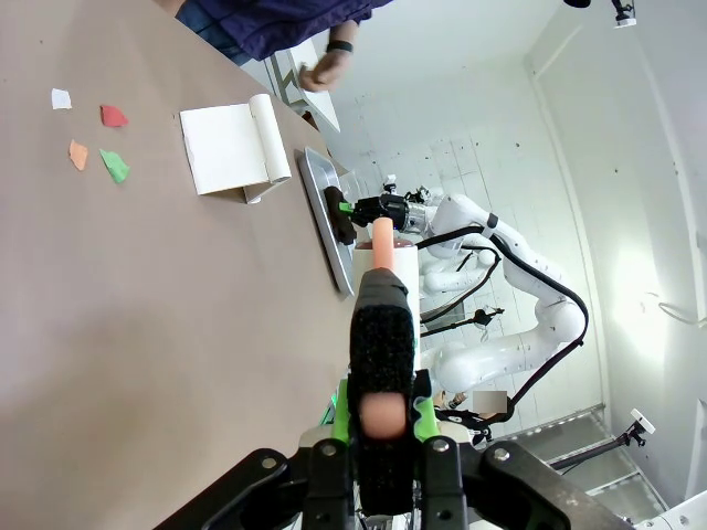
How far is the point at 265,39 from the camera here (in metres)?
0.712

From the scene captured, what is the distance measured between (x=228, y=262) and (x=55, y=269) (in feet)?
0.838

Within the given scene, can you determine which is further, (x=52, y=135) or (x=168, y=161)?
(x=168, y=161)

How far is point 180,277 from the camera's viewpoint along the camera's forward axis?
37.6cm

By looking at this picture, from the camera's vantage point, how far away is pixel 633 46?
2.217m

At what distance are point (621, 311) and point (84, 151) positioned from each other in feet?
14.637

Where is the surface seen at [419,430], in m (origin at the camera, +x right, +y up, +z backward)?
(0.021, -0.044, -0.105)

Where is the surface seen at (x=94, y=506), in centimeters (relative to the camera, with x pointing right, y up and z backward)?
(-15.7, -14.6, -18.5)

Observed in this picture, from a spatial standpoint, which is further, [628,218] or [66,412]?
[628,218]

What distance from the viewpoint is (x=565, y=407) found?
3969mm

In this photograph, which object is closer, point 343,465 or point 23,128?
point 343,465

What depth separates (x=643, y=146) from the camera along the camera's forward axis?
257.8cm

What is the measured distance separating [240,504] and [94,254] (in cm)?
26.8

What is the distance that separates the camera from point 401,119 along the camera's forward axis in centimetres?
398.1

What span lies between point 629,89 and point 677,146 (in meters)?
0.665

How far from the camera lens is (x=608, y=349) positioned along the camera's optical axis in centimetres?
382.2

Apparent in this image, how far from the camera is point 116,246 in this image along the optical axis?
299 mm

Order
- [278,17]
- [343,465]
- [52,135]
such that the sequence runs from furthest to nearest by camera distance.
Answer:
[278,17] > [52,135] > [343,465]

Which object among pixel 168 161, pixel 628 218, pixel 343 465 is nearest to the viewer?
pixel 343 465

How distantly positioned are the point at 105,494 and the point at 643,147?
12.349ft

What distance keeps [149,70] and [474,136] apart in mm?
4082

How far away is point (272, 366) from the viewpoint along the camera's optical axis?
1.666 ft

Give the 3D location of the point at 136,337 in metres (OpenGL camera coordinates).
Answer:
(-0.169, -0.052, -0.292)
